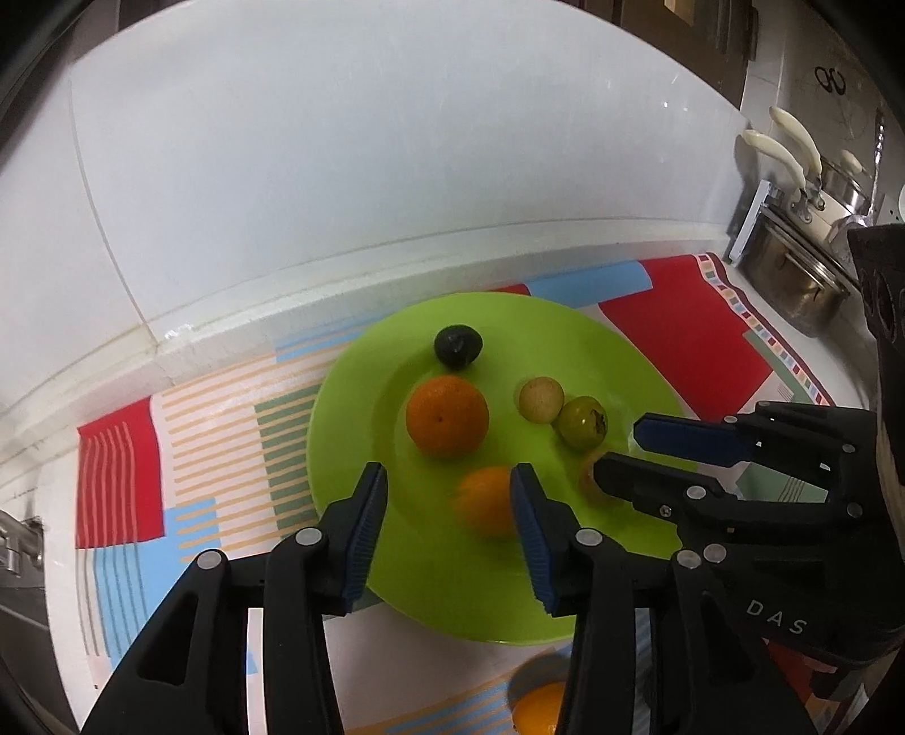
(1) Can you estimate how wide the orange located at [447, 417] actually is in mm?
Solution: 40
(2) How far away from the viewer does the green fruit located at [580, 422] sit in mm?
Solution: 171
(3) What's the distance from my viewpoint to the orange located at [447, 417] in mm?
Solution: 158
